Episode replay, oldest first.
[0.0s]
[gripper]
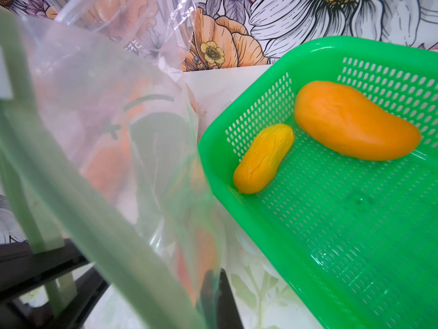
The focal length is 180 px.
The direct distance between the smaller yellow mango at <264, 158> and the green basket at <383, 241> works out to 163 millimeters.
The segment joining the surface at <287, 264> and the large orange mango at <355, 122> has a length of 181 millimeters.
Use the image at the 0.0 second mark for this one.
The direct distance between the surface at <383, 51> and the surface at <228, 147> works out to 210 millimeters.
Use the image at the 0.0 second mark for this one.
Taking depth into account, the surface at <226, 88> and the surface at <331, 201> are 307 millimeters apart.
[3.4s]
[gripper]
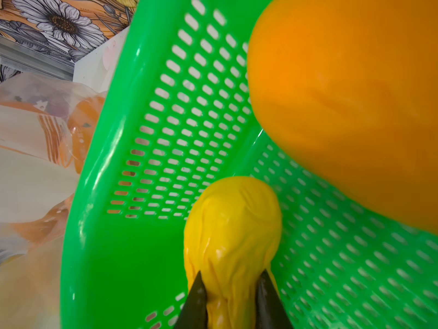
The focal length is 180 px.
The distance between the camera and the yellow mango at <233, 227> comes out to 78 millimeters.
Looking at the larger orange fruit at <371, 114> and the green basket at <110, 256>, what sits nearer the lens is the larger orange fruit.
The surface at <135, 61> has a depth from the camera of 98 millimeters.
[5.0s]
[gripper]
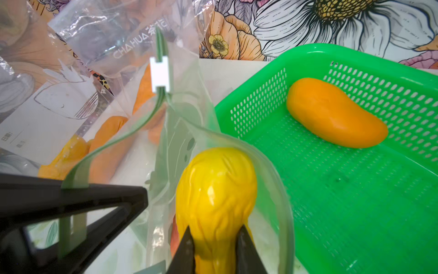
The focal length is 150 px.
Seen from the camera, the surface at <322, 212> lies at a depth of 224 millimeters.
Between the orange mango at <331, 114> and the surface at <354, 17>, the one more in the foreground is the orange mango at <331, 114>.
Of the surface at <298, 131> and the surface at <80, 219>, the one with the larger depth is the surface at <298, 131>.
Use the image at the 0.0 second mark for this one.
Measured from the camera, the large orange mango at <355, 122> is 230 millimeters away.
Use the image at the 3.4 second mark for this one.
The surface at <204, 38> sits 102 millimeters from the camera.
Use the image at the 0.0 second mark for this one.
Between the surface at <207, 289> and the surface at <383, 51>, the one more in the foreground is the surface at <207, 289>.
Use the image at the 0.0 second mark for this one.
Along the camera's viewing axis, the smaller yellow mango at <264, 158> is 265 millimeters out.
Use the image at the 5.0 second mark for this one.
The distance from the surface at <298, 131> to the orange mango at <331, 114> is 65 millimeters.
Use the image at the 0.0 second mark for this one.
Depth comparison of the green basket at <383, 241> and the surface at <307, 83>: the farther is the surface at <307, 83>.
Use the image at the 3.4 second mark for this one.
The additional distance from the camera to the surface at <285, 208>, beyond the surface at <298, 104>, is 64 millimeters.
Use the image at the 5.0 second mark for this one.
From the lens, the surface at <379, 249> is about 192 millimeters away.
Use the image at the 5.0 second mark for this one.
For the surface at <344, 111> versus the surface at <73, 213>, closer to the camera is the surface at <73, 213>.
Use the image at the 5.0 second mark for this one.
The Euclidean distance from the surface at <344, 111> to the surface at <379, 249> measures 172 millimeters.
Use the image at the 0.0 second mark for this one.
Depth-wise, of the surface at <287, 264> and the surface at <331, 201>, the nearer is the surface at <287, 264>.
